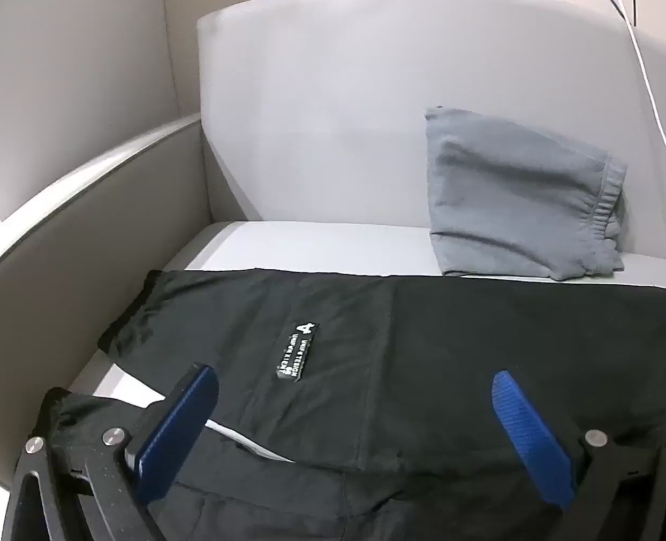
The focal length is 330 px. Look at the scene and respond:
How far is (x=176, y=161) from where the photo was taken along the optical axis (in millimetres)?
516

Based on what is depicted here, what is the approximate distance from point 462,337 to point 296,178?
0.400m

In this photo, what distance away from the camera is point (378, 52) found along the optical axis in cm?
43.8

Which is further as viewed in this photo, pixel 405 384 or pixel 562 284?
pixel 562 284

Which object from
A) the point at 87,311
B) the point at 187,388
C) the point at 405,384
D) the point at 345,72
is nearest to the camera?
the point at 187,388

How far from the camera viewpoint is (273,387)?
280mm

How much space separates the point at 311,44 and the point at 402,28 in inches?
6.15

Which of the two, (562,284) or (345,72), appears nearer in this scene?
(562,284)

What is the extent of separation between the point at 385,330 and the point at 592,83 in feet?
1.612

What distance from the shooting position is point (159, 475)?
0.215 ft

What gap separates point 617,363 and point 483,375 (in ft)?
0.548

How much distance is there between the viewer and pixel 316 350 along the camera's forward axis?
1.043ft

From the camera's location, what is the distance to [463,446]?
21.6cm

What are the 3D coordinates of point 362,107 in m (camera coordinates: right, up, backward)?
(0.043, 0.261, -0.483)

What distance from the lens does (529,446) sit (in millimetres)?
73

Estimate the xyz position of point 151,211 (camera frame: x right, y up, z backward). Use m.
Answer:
(-0.297, 0.097, -0.475)

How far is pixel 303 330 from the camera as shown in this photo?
343 mm

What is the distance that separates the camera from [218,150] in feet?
2.007

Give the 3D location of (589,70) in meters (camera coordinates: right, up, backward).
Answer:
(0.382, 0.316, -0.319)

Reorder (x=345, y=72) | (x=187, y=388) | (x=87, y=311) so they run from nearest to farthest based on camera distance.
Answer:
(x=187, y=388) → (x=87, y=311) → (x=345, y=72)

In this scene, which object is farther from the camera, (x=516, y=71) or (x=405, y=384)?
(x=516, y=71)

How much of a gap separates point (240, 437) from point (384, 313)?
0.655ft

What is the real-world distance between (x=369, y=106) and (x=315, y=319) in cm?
34.4
